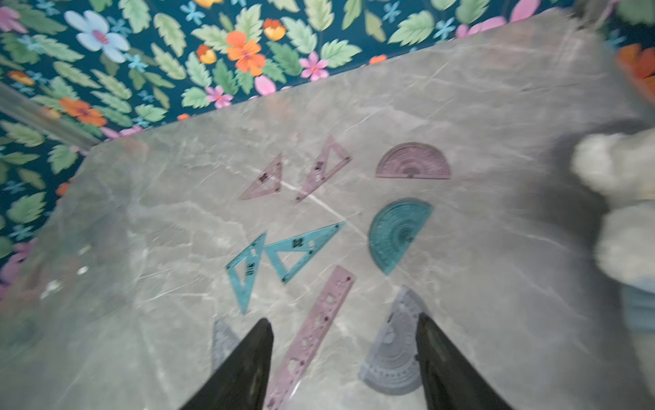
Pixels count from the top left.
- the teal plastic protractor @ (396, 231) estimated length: 0.092 m
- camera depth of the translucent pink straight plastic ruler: 0.267 m
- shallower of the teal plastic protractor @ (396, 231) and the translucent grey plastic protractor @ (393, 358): The translucent grey plastic protractor
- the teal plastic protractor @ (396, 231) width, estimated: 0.056 m
